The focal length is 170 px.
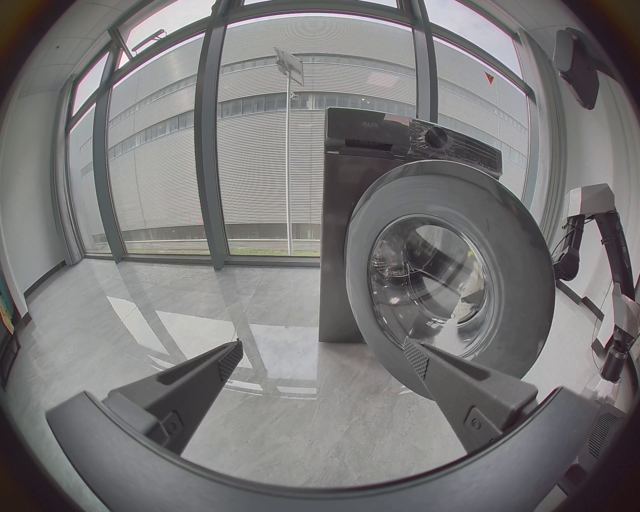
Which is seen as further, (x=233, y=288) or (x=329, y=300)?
(x=233, y=288)

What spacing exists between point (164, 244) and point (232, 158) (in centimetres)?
106.6

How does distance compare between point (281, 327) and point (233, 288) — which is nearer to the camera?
point (281, 327)

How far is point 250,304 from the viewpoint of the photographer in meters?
0.927

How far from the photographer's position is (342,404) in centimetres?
47.4

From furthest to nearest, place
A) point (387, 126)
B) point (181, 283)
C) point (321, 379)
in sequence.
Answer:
1. point (181, 283)
2. point (321, 379)
3. point (387, 126)

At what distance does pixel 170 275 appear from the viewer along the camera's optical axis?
1.122 meters

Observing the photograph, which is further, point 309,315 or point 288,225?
point 288,225

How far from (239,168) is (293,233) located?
2.030 feet

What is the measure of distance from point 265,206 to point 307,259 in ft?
1.665

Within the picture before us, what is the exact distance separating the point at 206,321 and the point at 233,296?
229mm

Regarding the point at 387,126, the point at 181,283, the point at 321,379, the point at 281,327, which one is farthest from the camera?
the point at 181,283

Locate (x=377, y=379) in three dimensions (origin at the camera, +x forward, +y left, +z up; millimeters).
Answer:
(554, -222, -470)

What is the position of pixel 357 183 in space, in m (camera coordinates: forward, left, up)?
(0.423, -0.098, 0.187)

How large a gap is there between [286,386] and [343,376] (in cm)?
21.3

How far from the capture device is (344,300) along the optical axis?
1.932 ft

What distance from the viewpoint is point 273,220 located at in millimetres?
1250

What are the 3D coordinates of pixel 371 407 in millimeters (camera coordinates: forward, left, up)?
(456, -178, -517)

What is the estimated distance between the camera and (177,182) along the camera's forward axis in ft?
3.537

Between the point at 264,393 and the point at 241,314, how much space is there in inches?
17.67

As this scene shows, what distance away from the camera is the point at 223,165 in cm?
106.3

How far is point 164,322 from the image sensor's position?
714mm

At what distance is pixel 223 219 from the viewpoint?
1233 millimetres
